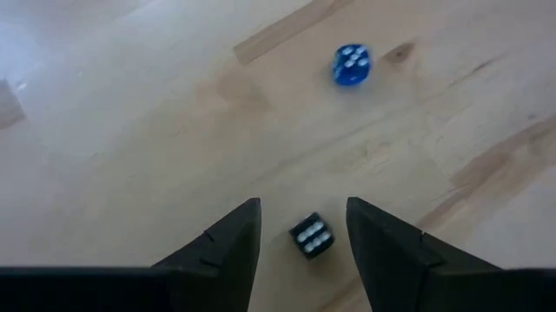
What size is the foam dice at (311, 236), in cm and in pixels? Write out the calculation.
Physical span ≈ 1.4 cm
Edges: (298, 247), (327, 224)
Span in pixels = √((327 − 298)² + (247 − 224)²) = 37 px
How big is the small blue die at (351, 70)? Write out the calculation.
Physical span ≈ 1.7 cm
Edges: (351, 44), (351, 85)
Span in pixels = 85 − 44 = 41 px
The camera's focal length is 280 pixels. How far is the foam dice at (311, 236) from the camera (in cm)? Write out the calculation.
Distance from the camera = focal length × physical span / span in pixels = 280 × 1.4 / 37 = 10.6 cm
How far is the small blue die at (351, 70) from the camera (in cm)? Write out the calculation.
Distance from the camera = focal length × physical span / span in pixels = 280 × 1.7 / 41 = 11.6 cm
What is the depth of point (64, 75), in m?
0.130
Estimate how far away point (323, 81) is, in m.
0.133
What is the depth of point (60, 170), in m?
0.122
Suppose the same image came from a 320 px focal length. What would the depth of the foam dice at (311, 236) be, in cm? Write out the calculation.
Distance from the camera = focal length × physical span / span in pixels = 320 × 1.4 / 37 = 12.1 cm
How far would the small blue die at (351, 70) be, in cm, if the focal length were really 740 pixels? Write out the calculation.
Distance from the camera = focal length × physical span / span in pixels = 740 × 1.7 / 41 = 30.7 cm
